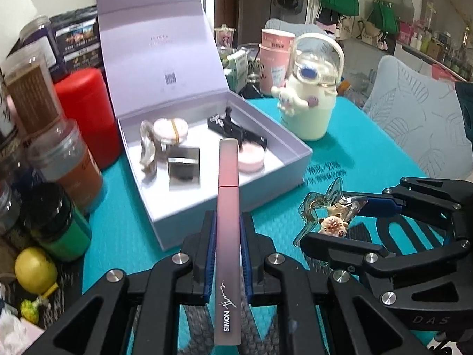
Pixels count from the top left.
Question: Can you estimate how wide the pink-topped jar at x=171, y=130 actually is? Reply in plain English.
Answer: I'd put it at 5.3 cm.

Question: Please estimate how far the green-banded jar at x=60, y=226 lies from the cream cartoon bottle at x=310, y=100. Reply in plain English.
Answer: The distance is about 38.3 cm.

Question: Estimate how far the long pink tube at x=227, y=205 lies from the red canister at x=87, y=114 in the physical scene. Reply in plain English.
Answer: Around 25.1 cm.

